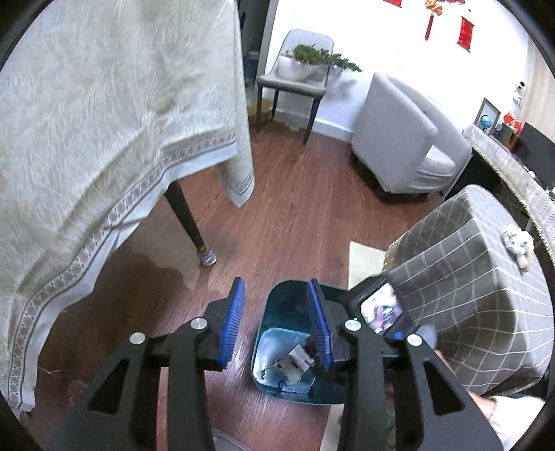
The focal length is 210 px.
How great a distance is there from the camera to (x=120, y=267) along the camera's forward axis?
24.01 inches

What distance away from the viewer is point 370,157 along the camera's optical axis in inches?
42.41

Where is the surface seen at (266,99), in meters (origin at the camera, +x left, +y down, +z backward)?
(0.077, -1.023, -1.453)

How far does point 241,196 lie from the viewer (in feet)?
1.52

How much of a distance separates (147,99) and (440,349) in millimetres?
556

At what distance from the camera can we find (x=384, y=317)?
0.18 m

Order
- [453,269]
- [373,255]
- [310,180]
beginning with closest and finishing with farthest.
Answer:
1. [453,269]
2. [373,255]
3. [310,180]

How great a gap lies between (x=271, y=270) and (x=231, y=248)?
0.538 ft

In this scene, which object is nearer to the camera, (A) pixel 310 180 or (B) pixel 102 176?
(B) pixel 102 176

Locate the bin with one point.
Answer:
(274, 312)

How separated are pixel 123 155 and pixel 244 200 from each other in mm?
322

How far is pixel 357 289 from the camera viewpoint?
0.20 meters

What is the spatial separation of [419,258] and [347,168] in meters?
1.07

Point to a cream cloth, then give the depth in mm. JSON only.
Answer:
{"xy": [104, 139], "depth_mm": 130}

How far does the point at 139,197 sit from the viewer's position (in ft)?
0.68

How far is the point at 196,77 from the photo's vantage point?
208 mm

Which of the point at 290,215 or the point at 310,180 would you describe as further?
the point at 310,180

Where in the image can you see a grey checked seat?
(478, 291)

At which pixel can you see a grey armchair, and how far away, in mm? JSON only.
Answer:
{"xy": [399, 145], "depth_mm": 865}

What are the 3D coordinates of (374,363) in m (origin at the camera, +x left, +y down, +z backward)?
(-0.031, 0.042, -0.052)

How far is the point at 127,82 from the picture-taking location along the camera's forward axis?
0.12 meters
